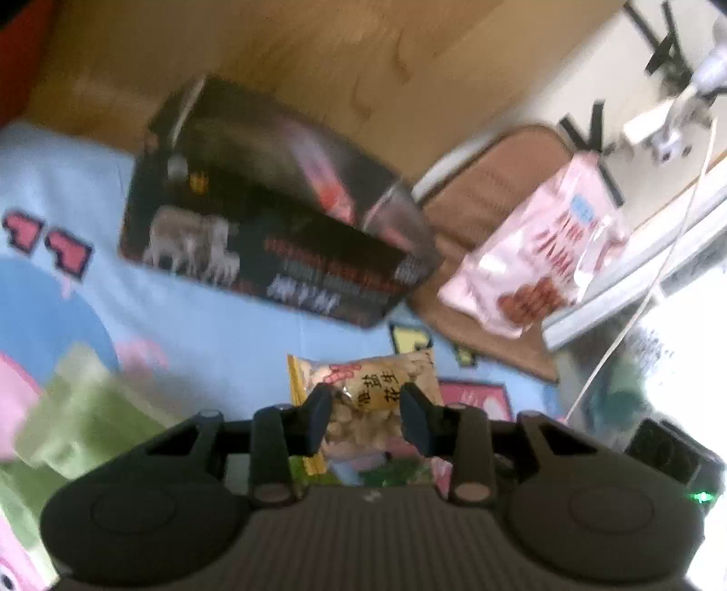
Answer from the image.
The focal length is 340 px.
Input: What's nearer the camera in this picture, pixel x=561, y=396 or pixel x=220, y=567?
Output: From the camera's viewpoint, the closer of pixel x=561, y=396 and pixel x=220, y=567 is pixel x=220, y=567.
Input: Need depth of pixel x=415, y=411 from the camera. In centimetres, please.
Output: The z-distance from the camera to pixel x=415, y=411 is 11.6 centimetres.
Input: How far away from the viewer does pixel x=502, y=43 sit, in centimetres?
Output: The depth of pixel x=502, y=43 is 20.3 centimetres.
